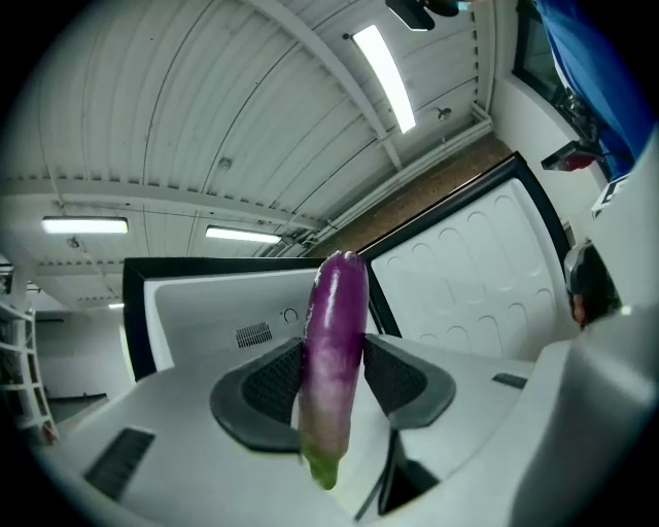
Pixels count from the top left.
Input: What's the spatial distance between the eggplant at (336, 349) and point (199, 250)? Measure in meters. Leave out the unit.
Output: 3.515
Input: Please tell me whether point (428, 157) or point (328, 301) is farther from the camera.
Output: point (428, 157)
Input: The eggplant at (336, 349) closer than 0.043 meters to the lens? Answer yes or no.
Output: no
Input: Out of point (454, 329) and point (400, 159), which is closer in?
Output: point (454, 329)
